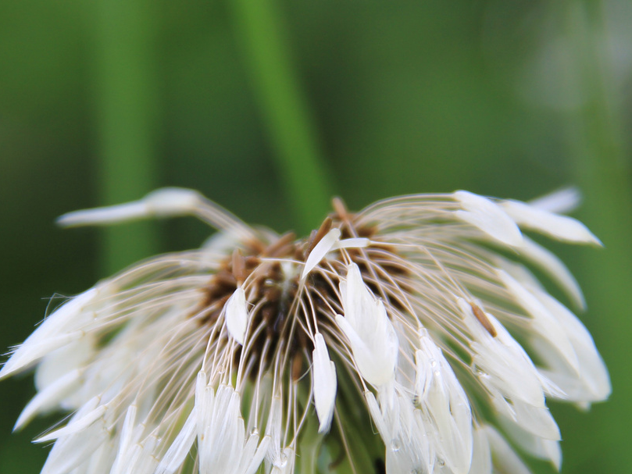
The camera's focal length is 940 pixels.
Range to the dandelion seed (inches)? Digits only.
2.1
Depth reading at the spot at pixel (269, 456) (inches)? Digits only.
2.1
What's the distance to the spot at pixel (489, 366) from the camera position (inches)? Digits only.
2.1
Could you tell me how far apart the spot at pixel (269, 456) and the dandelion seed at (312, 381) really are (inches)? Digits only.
0.2
